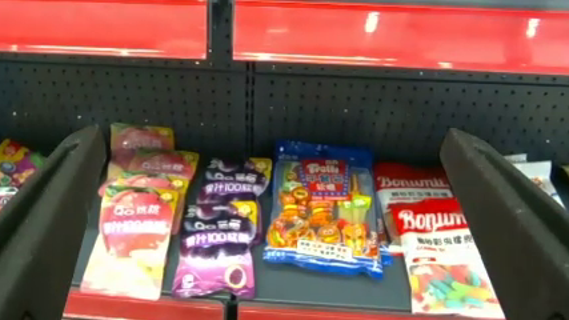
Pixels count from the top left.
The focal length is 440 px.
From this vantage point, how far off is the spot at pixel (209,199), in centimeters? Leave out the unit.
67
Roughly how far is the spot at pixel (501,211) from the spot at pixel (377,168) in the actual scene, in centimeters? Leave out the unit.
67
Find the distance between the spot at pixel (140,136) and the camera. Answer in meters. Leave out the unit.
0.75
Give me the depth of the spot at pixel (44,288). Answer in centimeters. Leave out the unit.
8
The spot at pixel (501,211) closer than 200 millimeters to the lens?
yes
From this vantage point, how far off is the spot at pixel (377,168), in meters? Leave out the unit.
0.77
